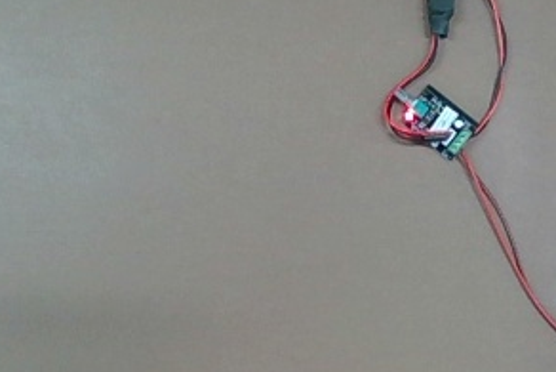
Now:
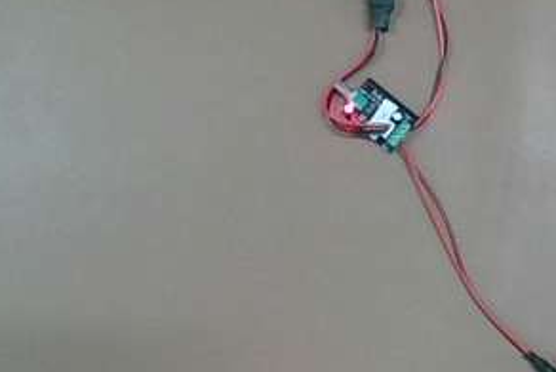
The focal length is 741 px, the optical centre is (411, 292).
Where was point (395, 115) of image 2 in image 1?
[455, 122]
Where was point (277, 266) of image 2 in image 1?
[338, 274]
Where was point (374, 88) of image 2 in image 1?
[433, 95]
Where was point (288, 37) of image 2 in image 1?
[347, 45]
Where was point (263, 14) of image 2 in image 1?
[322, 22]
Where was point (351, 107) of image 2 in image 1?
[411, 115]
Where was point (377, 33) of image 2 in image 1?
[437, 39]
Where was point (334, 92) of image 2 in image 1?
[394, 100]
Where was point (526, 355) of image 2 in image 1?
out of view
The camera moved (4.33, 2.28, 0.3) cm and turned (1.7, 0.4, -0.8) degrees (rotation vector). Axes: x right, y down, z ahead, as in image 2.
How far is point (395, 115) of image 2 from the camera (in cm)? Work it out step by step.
Match in image 1: (455, 122)
Lens distortion: small
Without the rotation = (455, 122) rotated by (-1.7, -0.4, 0.8) degrees = (452, 146)
Parallax in x = 452 - 395 = 57 px
Pixels from centre = 452 - 411 = 41 px
Depth = (focal length · move right - pixels from centre · move ahead) / parallax = (741 · 4.33 - 41 · 0.3) / 57 = (3208.53 - 12.3) / 57 = 3196.23 / 57 = 56.1 cm
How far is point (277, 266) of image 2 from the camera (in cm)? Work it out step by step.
Match in image 1: (338, 274)
Lens distortion: small
Without the rotation = (338, 274) rotated by (-1.7, -0.4, 0.8) degrees = (333, 295)
Parallax in x = 333 - 277 = 56 px
Pixels from centre = 333 - 411 = -78 px
Depth = (focal length · move right - pixels from centre · move ahead) / parallax = (741 · 4.33 - (-78) · 0.3) / 56 = (3208.53 - (-23.4)) / 56 = 3231.93 / 56 = 57.7 cm
